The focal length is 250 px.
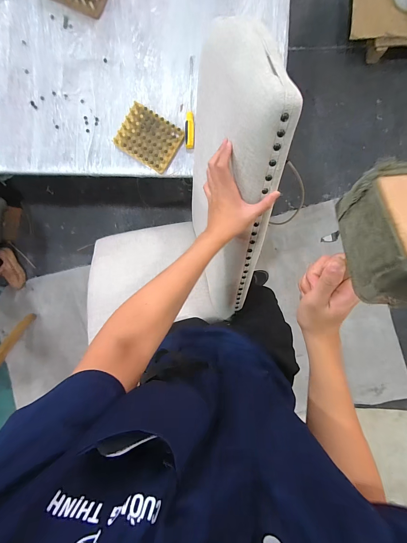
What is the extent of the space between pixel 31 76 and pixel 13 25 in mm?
173

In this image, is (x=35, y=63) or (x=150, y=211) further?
(x=150, y=211)

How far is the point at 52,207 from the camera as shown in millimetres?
1442

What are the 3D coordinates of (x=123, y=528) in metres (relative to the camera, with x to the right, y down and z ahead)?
(-0.049, 0.157, 0.156)

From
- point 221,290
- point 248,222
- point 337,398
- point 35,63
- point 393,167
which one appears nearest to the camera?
point 393,167

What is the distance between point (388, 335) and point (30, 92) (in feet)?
6.224

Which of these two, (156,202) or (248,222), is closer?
(248,222)

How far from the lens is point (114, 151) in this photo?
2.916ft

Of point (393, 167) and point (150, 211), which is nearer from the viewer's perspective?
point (393, 167)

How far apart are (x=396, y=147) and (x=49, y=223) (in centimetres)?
201.1

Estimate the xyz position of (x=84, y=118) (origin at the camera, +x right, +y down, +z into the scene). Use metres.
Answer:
(-0.414, -0.531, 0.883)

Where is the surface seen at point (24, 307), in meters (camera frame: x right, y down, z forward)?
(-1.062, 0.212, 1.512)

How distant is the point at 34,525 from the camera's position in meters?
0.158

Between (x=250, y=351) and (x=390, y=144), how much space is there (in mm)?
1600

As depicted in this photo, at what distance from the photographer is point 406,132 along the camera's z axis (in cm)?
140.7

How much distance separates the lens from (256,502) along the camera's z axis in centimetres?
17.6

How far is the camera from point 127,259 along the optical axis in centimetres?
93.7

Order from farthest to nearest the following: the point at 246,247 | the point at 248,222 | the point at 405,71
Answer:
the point at 405,71
the point at 246,247
the point at 248,222

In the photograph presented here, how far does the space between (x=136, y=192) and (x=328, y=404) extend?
1.362 meters

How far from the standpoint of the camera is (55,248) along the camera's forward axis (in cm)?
149.1

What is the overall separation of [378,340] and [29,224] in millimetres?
2020

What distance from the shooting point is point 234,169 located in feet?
1.423

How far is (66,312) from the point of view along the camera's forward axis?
152.0 centimetres
